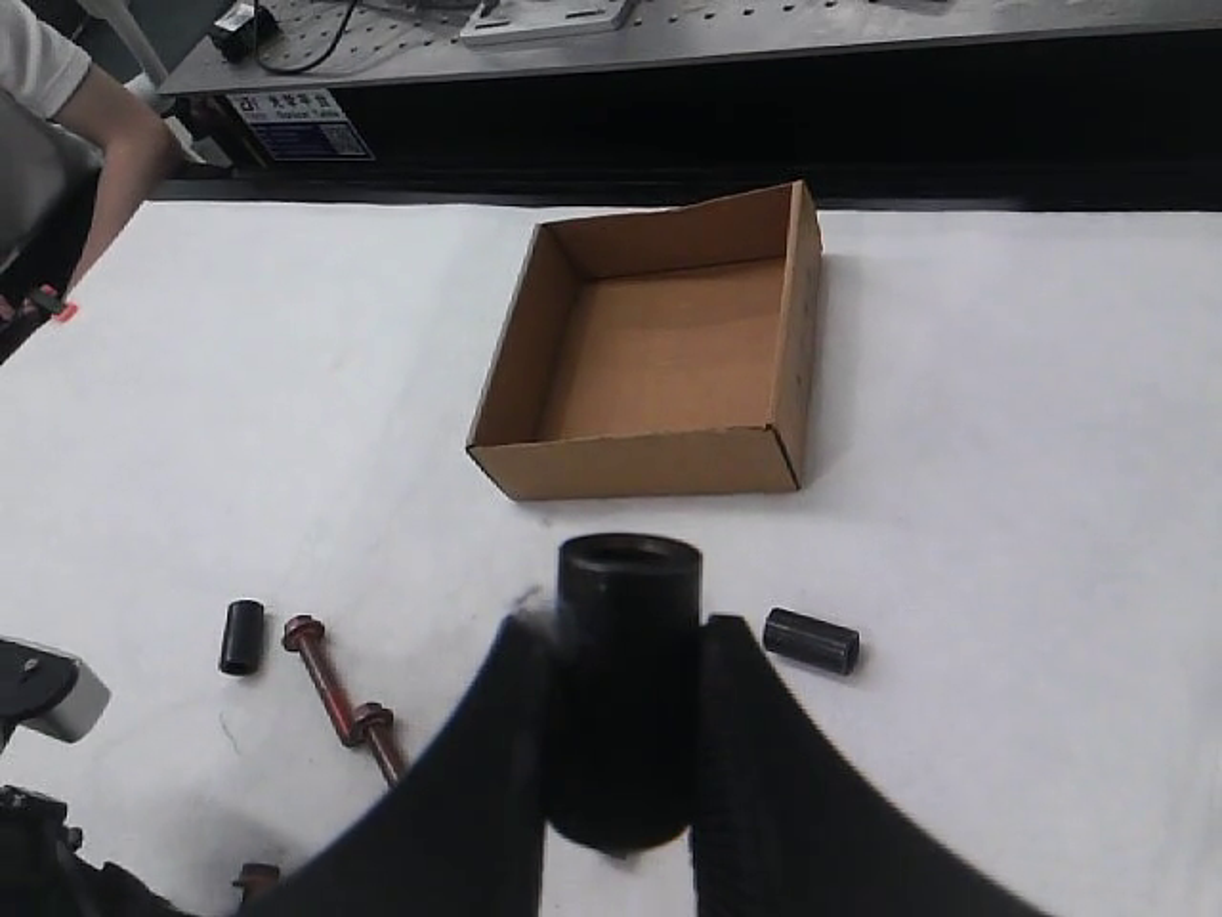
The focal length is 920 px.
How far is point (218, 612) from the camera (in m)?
0.494
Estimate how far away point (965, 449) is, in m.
0.391
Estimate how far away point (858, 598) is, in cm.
37.1
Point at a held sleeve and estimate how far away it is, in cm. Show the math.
Pixel: (627, 717)
Endpoints: (613, 853), (631, 533)
Size in the image = √((631 - 613)² + (853 - 533)²) = 321 px
True size ≈ 3.6 cm
Depth = focal length × true size / size in the image = 920 × 3.6 / 321 = 10.3 cm
